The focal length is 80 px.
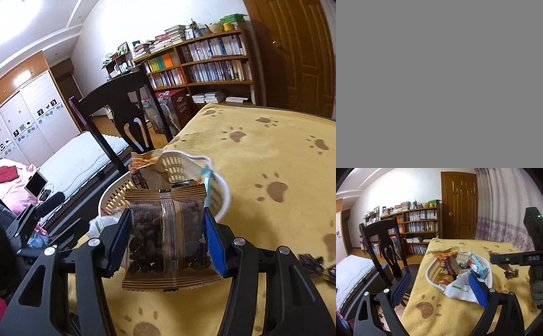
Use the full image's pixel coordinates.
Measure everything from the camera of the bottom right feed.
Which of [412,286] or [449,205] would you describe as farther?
[449,205]

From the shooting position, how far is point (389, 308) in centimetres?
4.4

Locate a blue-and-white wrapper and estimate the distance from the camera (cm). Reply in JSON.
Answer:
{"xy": [478, 265], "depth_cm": 22.1}

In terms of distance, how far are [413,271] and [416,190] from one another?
1.883m

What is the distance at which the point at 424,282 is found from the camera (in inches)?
8.93

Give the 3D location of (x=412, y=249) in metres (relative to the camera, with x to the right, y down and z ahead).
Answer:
(-0.650, -0.080, 1.934)

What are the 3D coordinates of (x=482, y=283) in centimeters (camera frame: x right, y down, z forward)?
(5.3, 3.7, 8.0)

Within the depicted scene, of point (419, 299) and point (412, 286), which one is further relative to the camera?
point (412, 286)

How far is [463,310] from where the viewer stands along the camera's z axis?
0.150 meters

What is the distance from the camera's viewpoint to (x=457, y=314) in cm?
14.1

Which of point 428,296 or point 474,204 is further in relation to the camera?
point 474,204

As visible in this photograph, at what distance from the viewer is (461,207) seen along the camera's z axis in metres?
1.537

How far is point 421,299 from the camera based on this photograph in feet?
0.567

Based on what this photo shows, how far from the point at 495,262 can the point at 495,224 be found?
4.119 ft

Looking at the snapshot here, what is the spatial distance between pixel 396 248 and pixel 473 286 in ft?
5.973

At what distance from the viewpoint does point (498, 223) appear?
919mm

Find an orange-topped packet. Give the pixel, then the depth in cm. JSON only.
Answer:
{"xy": [447, 253], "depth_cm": 22.7}

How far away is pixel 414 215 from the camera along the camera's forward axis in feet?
5.224

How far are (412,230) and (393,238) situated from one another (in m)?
0.476
